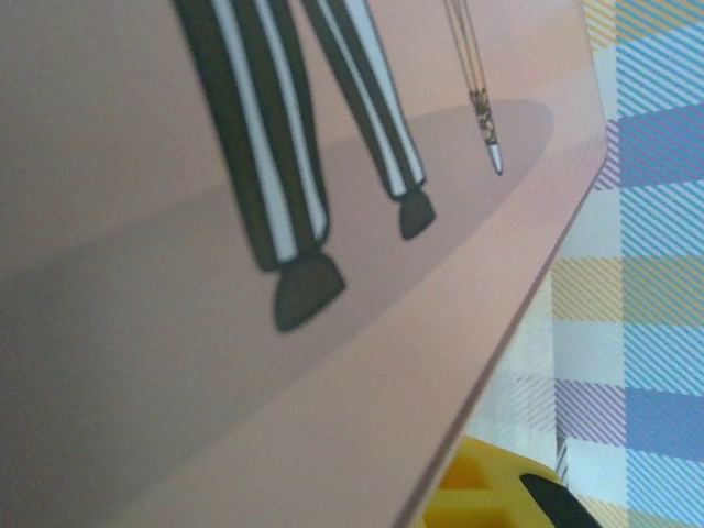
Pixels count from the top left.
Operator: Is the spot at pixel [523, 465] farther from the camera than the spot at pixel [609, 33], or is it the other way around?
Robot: The spot at pixel [609, 33]
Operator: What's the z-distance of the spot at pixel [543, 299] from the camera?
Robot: Around 518 millimetres
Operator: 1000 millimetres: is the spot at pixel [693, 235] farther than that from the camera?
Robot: No
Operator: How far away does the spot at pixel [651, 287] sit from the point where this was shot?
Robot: Around 536 millimetres
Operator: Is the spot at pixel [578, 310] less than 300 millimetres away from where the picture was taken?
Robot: No
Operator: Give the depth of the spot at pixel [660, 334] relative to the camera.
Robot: Around 538 millimetres
